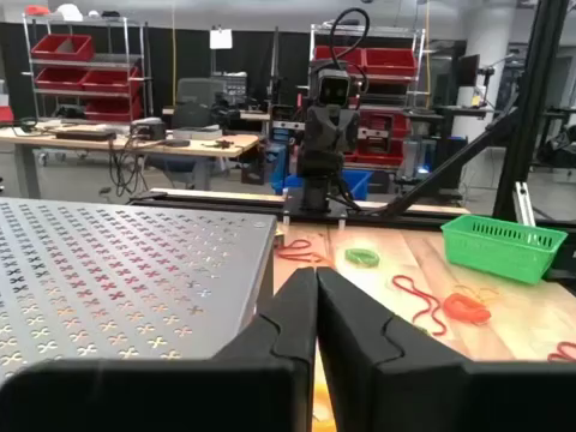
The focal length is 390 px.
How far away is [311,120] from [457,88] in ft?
11.814

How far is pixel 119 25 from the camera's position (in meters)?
4.208

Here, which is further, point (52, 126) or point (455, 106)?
point (455, 106)

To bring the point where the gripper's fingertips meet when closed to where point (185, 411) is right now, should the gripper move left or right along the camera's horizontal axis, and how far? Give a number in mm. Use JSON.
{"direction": "left", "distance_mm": 17}

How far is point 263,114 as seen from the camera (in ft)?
12.961

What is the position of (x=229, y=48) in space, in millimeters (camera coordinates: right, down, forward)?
(-642, -1838, 4261)

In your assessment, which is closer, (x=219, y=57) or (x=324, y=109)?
(x=324, y=109)

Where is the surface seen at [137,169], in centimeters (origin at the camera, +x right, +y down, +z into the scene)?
(-80.7, -24.7, 206.4)

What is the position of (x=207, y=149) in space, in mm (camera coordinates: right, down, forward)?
(-408, -334, 1949)

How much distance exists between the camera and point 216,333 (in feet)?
0.521

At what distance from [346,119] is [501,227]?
1.065 ft

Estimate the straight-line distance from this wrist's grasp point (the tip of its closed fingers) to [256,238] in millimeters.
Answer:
155

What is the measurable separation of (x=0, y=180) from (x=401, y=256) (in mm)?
3931

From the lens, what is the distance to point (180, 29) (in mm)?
4289

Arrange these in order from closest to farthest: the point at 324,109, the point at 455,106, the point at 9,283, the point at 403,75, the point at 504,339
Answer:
1. the point at 9,283
2. the point at 504,339
3. the point at 324,109
4. the point at 455,106
5. the point at 403,75

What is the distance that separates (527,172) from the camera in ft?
2.311

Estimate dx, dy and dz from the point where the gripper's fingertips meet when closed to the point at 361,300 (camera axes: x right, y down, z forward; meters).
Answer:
(0.007, -0.002, -0.028)

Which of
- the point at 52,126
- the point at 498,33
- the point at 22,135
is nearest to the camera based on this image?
the point at 22,135

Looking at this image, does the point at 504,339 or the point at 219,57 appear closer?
the point at 504,339

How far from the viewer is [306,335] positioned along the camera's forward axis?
67mm

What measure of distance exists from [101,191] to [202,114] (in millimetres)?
1419

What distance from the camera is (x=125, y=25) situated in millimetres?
4152

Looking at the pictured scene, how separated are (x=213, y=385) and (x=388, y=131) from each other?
3.867 m

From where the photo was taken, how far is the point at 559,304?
508mm

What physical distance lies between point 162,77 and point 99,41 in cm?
80.6

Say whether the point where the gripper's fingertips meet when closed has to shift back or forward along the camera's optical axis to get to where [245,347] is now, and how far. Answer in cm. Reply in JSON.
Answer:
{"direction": "back", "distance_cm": 4.7}

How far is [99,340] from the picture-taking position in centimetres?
15.0
